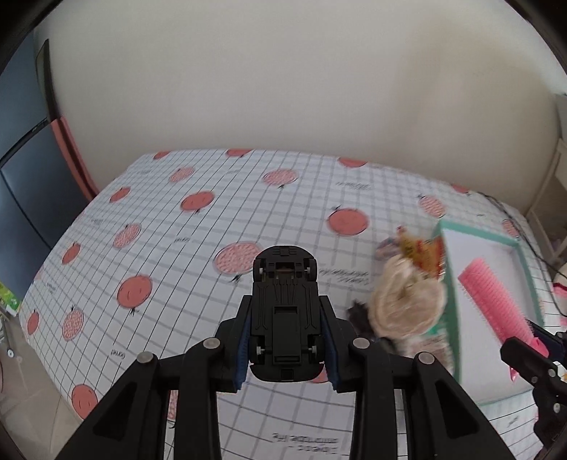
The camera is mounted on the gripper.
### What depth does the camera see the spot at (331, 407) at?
164 millimetres

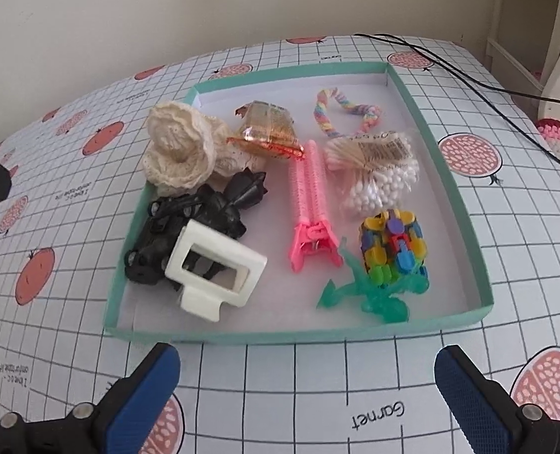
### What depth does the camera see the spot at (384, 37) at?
416 millimetres

